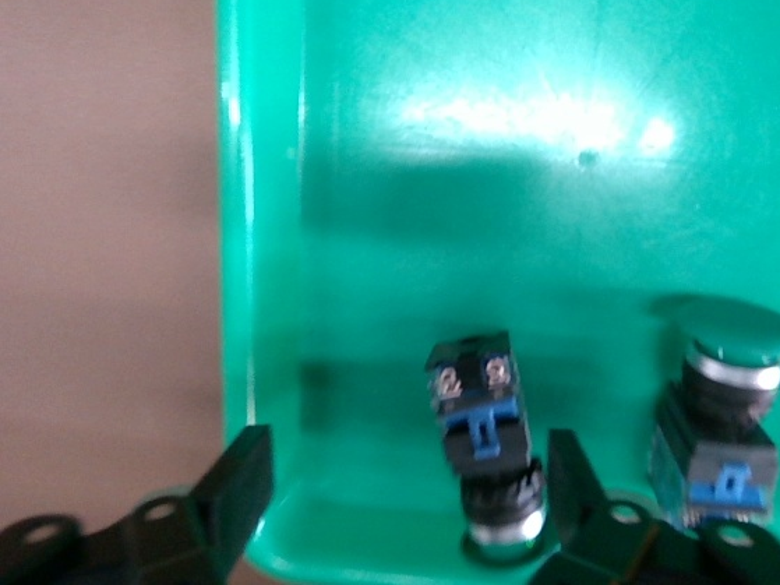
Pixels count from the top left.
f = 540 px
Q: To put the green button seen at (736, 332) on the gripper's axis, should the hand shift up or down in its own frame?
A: Up
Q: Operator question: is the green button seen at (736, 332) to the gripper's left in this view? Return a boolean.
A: False
